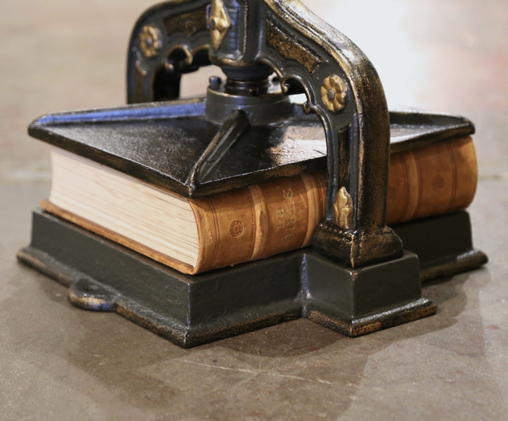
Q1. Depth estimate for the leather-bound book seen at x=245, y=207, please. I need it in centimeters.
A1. 117 cm or so.

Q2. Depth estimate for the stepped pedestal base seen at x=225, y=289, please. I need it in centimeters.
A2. 117 cm or so.

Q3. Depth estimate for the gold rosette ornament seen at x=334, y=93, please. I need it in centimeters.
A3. 116 cm or so.

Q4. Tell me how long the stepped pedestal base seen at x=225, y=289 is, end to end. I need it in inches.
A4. I'd guess 15 in.

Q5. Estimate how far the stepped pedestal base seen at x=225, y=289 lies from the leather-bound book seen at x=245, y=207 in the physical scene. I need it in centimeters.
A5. About 8 cm apart.

